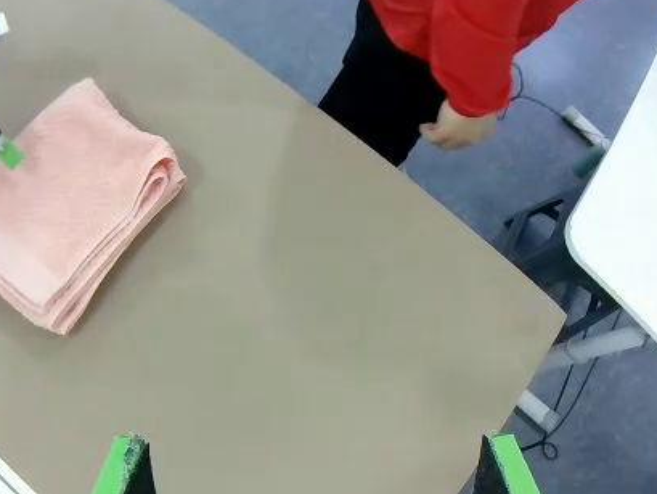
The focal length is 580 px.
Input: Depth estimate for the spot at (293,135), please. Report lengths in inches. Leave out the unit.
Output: 30
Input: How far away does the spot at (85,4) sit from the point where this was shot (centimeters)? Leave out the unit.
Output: 77
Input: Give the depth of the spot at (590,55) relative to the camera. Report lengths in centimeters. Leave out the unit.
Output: 218
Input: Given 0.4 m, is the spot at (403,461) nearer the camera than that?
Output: Nope.
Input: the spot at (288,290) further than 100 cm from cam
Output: Nope.
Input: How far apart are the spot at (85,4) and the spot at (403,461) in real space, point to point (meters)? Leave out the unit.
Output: 0.78
